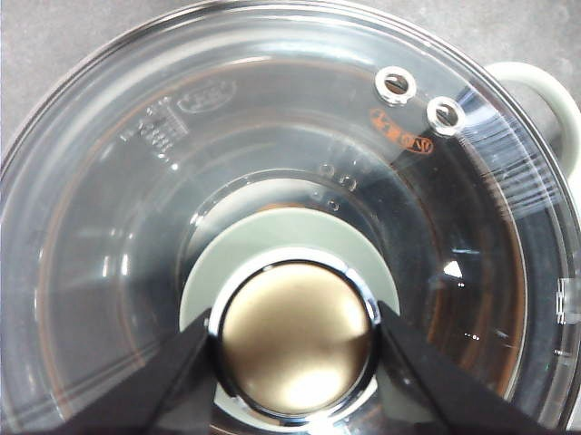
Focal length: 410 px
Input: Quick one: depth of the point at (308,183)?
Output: ~10.3 inches
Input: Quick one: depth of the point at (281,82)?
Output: ~7.3 inches
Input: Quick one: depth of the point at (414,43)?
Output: ~6.4 inches
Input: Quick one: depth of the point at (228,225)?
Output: ~10.2 inches
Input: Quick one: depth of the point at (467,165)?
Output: ~7.2 inches
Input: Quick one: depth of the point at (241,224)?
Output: ~4.9 inches
